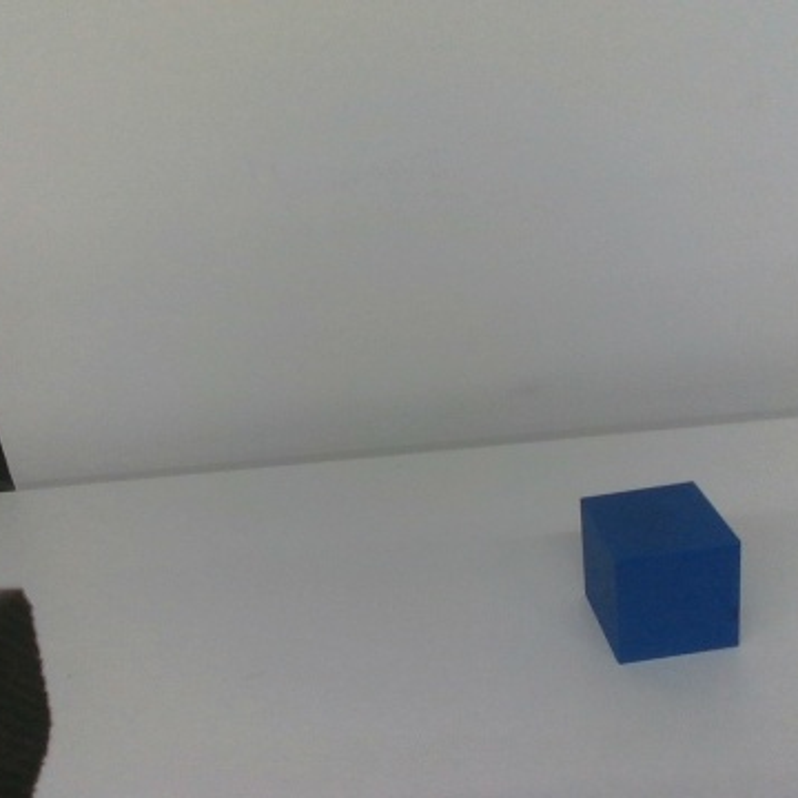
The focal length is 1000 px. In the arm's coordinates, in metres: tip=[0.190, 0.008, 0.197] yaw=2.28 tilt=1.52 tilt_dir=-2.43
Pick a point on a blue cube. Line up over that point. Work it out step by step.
Blue cube: at (661, 541)
Where the gripper would land: below the image
Offset right in the image: about 0.089 m
Offset up in the image: about 0.239 m
Image right, in the arm's axes = (cos(yaw), sin(yaw)) = (cos(2.28), sin(2.28)) = (-0.651, 0.759)
Image up, in the arm's axes = (-sin(yaw), cos(yaw)) = (-0.759, -0.651)
Move = offset right * image right + offset up * image up = 0.089 * (-0.651, 0.759) + 0.239 * (-0.759, -0.651) = (-0.239, -0.088) m
Target = tip + move = (0.190, 0.008) + (-0.239, -0.088) = (-0.049, -0.080) m
Distance to move = sqrt((-0.239)^2 + (-0.088)^2) = 0.255 m
Lined up before the move (within 0.02 m)? 0.255 >= 0.02, so no
